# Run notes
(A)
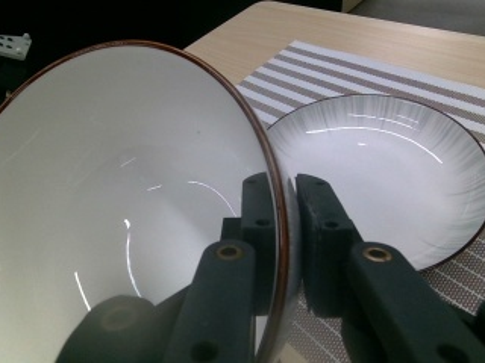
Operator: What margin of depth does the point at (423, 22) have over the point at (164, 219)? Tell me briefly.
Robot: Depth difference is 1402 mm.
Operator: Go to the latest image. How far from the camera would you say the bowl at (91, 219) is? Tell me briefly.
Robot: 184 mm, roughly.
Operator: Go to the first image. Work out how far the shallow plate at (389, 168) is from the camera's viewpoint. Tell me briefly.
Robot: The camera is 275 mm from the shallow plate at (389, 168).
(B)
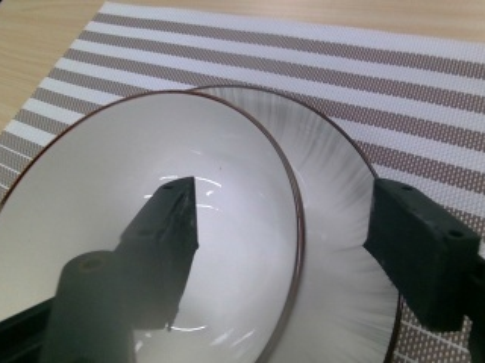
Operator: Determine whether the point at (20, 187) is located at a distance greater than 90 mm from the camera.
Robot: Yes.
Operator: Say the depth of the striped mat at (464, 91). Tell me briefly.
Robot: Roughly 174 mm.
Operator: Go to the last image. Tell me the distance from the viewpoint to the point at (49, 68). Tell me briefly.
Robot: 291 mm from the camera.
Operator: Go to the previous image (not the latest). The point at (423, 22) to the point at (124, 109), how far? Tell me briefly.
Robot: The distance is about 1865 mm.
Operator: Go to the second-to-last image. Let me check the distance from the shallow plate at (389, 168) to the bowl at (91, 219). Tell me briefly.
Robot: About 230 mm apart.
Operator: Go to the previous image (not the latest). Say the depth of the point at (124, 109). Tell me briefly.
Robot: The camera is 169 mm from the point at (124, 109).
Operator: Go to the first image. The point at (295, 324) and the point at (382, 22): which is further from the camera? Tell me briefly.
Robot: The point at (382, 22), it's more distant.
